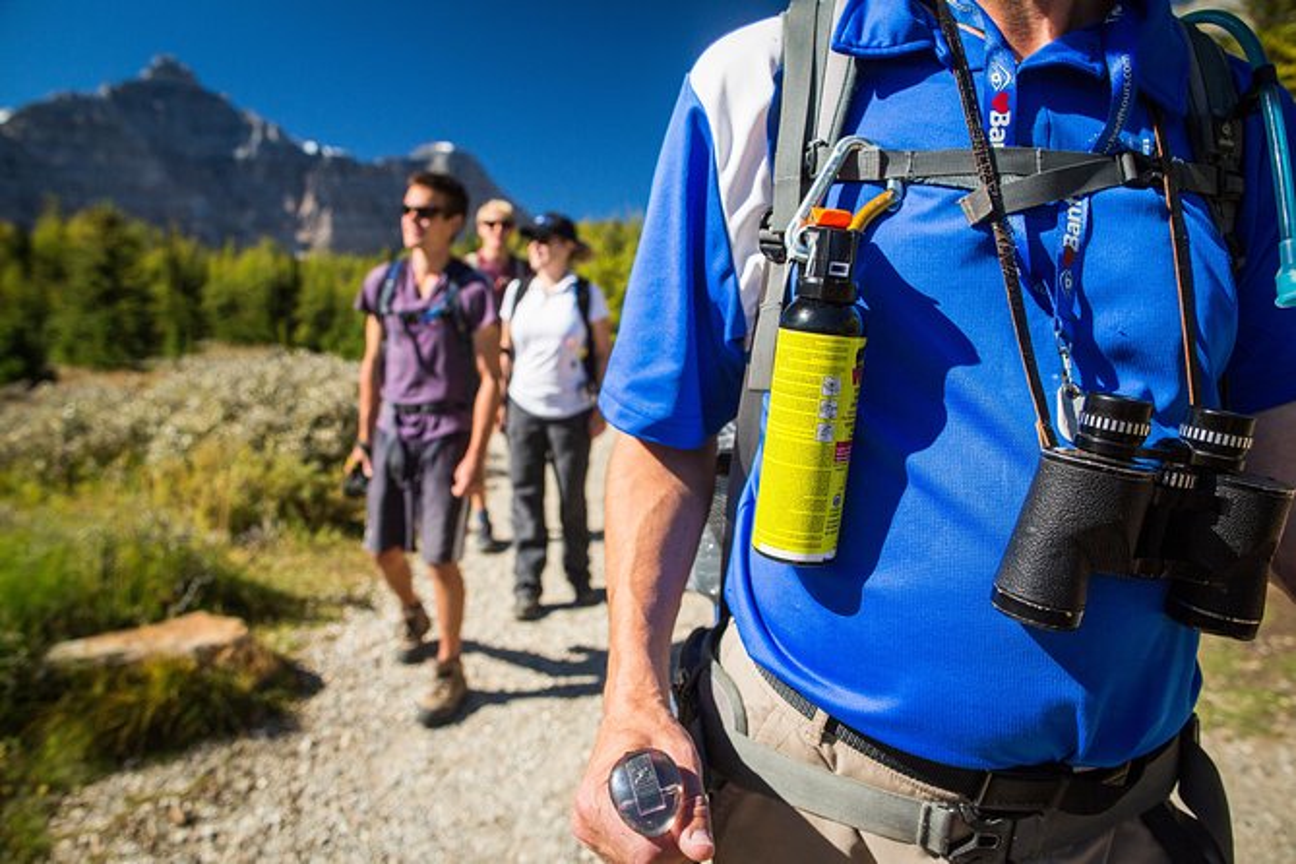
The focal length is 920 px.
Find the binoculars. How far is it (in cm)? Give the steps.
Position in the image: (1145, 522)
Endpoints: (1010, 541), (1289, 502)
Apparent size = √((1289 − 1010)² + (541 − 502)²) = 282 px
Real size ≈ 15.5 cm
Depth = focal length × real size ÷ apparent size = 920 × 15.5 ÷ 282 = 50.6 cm
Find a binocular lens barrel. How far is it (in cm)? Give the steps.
Position in the image: (1070, 537)
Endpoints: (1018, 618), (1116, 463)
Apparent size = √((1116 − 1018)² + (618 − 463)²) = 183 px
Real size ≈ 9.9 cm
Depth = focal length × real size ÷ apparent size = 920 × 9.9 ÷ 183 = 49.8 cm
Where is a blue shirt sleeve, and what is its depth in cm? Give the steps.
Position in the image: (680, 303)
Endpoints: (673, 446), (688, 86)
Apparent size = √((688 − 673)² + (446 − 86)²) = 360 px
Real size ≈ 23.8 cm
Depth = focal length × real size ÷ apparent size = 920 × 23.8 ÷ 360 = 60.8 cm
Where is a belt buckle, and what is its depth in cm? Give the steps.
Position in the image: (1018, 801)
Endpoints: (973, 799), (1066, 791)
Apparent size = √((1066 − 973)² + (799 − 791)²) = 93 px
Real size ≈ 5.7 cm
Depth = focal length × real size ÷ apparent size = 920 × 5.7 ÷ 93 = 56.4 cm
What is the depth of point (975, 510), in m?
0.54
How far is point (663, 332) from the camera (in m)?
0.61
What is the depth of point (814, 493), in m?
0.54
